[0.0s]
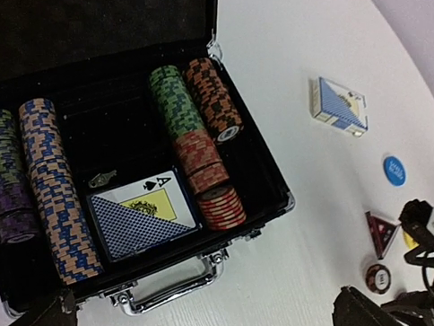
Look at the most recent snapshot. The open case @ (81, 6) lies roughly 29 centimeters from the fingertips.
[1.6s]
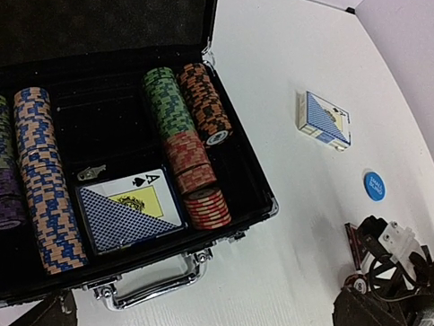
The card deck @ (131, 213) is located 19 centimeters from the end effector's fingertips.
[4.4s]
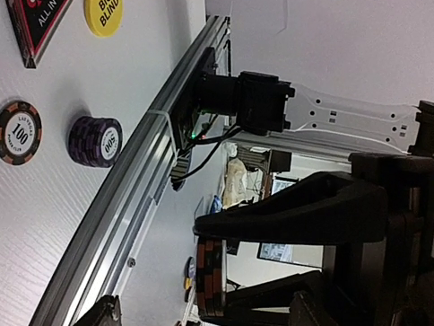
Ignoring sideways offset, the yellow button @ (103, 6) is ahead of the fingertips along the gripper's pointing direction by 19 centimeters.
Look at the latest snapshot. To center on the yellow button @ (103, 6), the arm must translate left.
